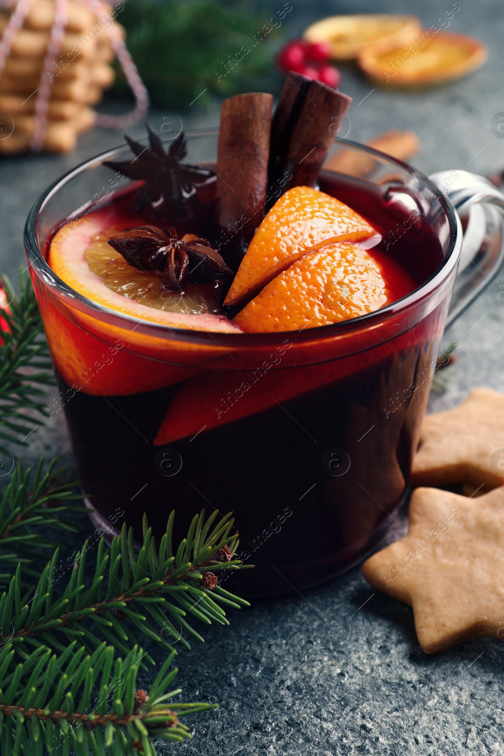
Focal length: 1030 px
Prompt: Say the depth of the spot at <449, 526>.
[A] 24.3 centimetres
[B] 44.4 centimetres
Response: [A] 24.3 centimetres

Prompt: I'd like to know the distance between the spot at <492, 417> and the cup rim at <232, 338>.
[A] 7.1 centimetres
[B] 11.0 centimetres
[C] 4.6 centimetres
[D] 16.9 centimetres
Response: [B] 11.0 centimetres

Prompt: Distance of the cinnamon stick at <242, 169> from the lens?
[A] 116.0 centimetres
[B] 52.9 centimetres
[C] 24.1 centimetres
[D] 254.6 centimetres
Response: [C] 24.1 centimetres

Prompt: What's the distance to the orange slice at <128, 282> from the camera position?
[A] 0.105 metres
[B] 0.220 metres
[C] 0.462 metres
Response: [B] 0.220 metres

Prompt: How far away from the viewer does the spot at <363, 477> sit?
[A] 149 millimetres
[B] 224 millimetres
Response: [B] 224 millimetres

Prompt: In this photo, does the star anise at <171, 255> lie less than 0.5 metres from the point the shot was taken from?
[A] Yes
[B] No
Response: [A] Yes

